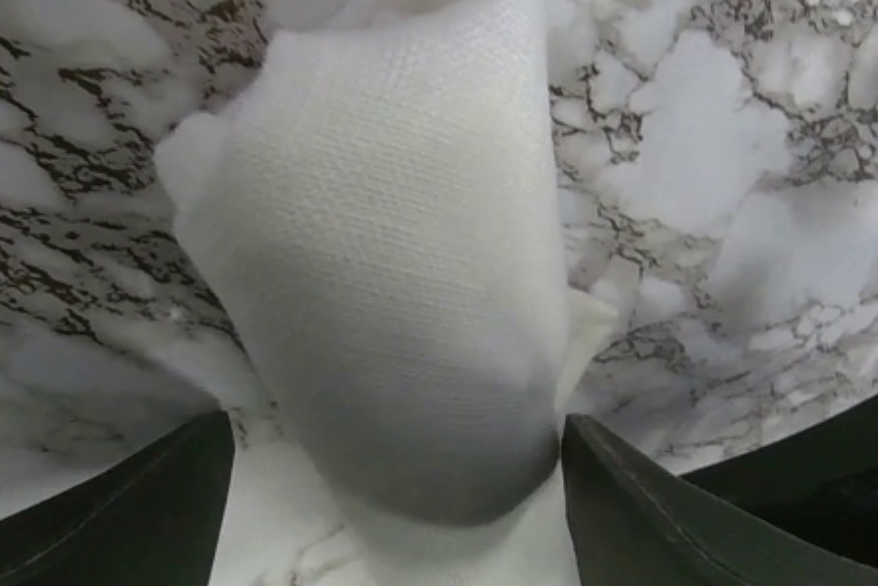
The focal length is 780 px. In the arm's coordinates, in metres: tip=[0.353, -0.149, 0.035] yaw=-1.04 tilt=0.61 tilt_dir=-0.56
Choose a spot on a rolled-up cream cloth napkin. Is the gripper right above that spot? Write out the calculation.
Rolled-up cream cloth napkin: pixel (367, 204)
Spot straight below the gripper: (394, 432)
Error right in the picture: about -0.007 m
Error up in the picture: about 0.053 m
Picture right, in the arm's axes = (cos(yaw), sin(yaw)) = (cos(-1.04), sin(-1.04)) = (0.506, -0.862)
Picture up, in the arm's axes = (-sin(yaw), cos(yaw)) = (0.862, 0.506)
Move = error right * picture right + error up * picture up = -0.007 * (0.506, -0.862) + 0.053 * (0.862, 0.506) = (0.042, 0.033) m
Goal = tip + move = (0.353, -0.149) + (0.042, 0.033) = (0.395, -0.116) m
Distance to move = sqrt(0.042^2 + 0.033^2) = 0.053 m
Lined up (within 0.02 m)? 0.053 >= 0.02, so no
